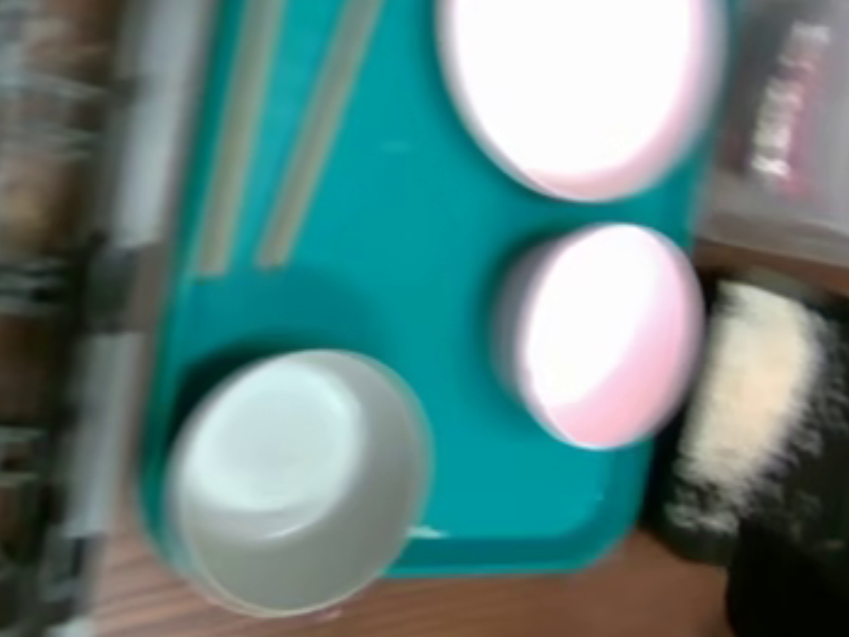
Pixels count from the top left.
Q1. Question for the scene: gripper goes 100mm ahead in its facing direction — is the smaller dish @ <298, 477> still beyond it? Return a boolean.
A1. true

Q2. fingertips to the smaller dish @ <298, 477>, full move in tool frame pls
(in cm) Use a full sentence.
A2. In the tool frame, the offset from the fingertips to the smaller dish @ <298, 477> is 3.2cm left, 19.8cm down and 23.4cm forward.

